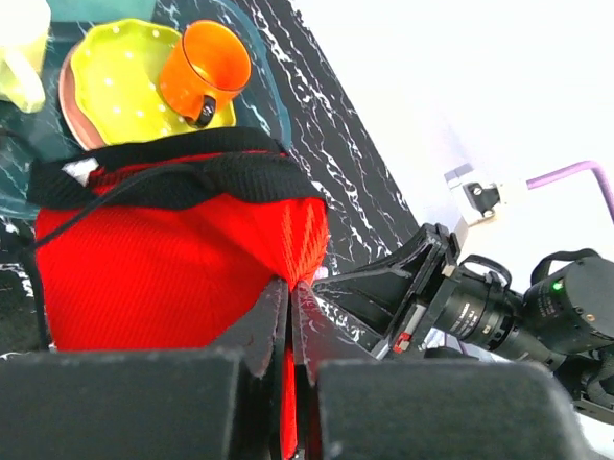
[request] Which is the far one, the spot at column 225, row 58 or the spot at column 112, row 300?
[reply] The spot at column 225, row 58
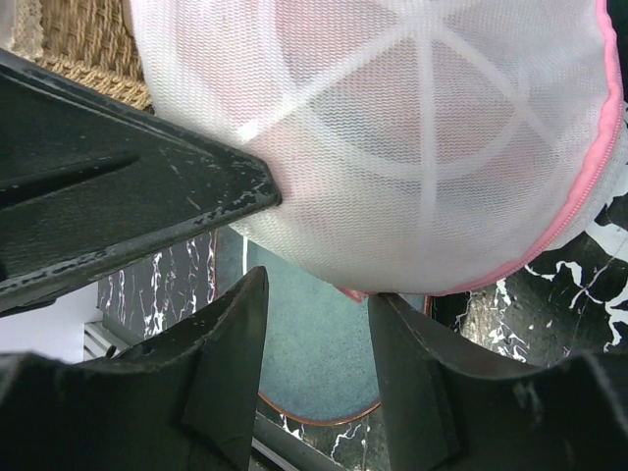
[request] Which is the far one, the spot at column 317, row 249 or the spot at column 583, row 278?
[reply] The spot at column 583, row 278
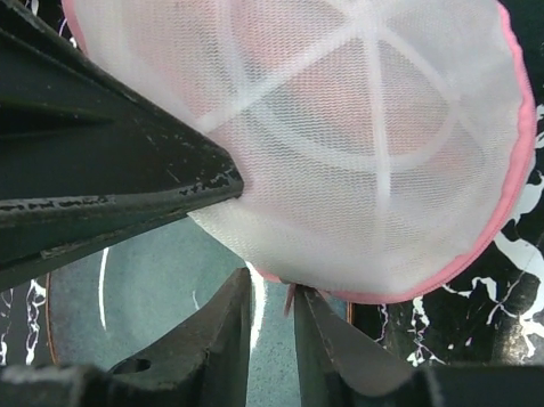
[request] Which is the far one, the spot at column 311, row 218 or the spot at column 48, row 298?
[reply] The spot at column 48, row 298
